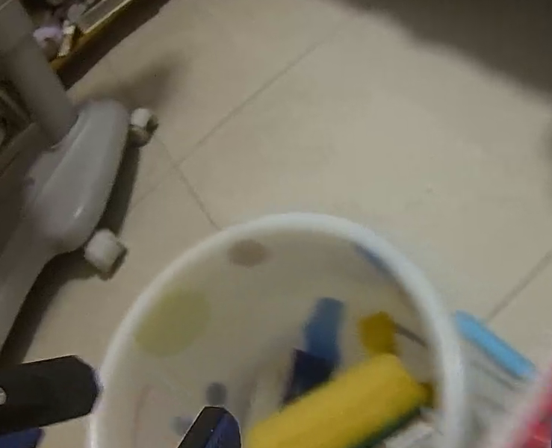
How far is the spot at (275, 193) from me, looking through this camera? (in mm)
Roughly 762 mm.
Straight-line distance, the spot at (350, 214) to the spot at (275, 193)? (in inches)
Roughly 5.2 in.
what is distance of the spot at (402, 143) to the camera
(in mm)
Roughly 698 mm.
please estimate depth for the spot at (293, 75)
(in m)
Roughly 0.909 m.
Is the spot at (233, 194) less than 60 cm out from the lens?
No.
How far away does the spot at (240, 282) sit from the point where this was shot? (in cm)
Roughly 29.9 cm.
